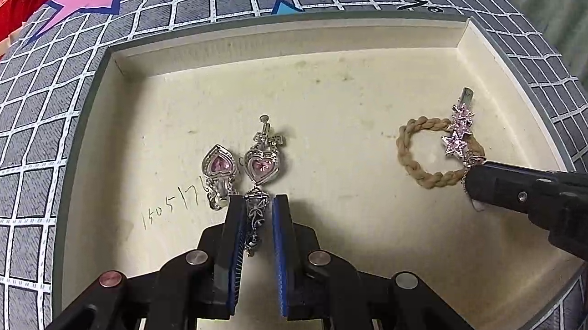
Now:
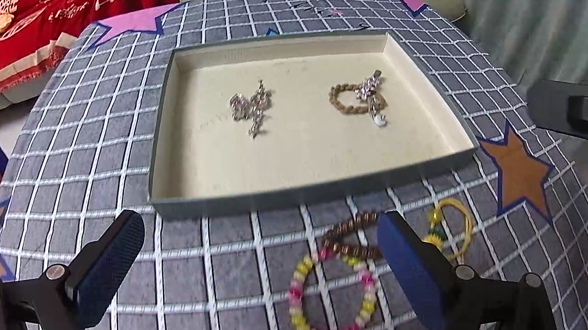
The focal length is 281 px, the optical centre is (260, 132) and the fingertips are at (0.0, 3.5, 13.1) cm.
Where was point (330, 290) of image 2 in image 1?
out of view
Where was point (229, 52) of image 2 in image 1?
[209, 45]
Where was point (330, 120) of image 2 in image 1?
[401, 203]
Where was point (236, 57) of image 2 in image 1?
[223, 54]
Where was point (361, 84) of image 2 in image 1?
[449, 120]
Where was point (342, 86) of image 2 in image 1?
[417, 122]
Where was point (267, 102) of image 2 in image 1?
[279, 163]
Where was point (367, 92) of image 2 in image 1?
[462, 139]
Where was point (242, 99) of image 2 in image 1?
[228, 156]
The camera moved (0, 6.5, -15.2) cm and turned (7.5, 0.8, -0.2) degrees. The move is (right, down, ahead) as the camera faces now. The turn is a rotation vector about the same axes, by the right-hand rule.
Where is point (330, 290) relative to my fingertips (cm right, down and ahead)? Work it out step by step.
In image 1: out of view, so can't triangulate
Depth by eye ≈ 17.1 cm
Right of the camera ≈ 4.9 cm
Down from the camera ≈ 11.2 cm
From the fingertips = (right, down, depth) − fingertips = (4.9, 11.2, 17.1) − (0.0, 3.5, 13.1) = (4.9, 7.7, 4.0) cm
Between the fingers? no
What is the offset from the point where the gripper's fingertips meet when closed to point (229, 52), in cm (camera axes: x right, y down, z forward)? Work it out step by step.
In image 1: (209, 45)
Lens distortion: small
Without the rotation = (209, 45) rotated by (-7.5, -0.8, 0.2) degrees = (207, 84)
Shift in y = 84 − 52 = 32 px
Pixels from centre = 84 − 132 = -48 px
Depth = (focal length × move down − pixels from centre × move ahead) / shift = (281 × 6.5 − (-48) × (-15.2)) / 32 = (1826.5 − 729.6) / 32 = 1096.9 / 32 = 34.3 cm
Right of the camera ≈ -3.9 cm
Down from the camera ≈ -10.1 cm
From the fingertips = (right, down, depth) − fingertips = (-3.9, -10.1, 34.3) − (0.0, 3.5, 13.1) = (-3.9, -13.6, 21.2) cm
Between the fingers? no
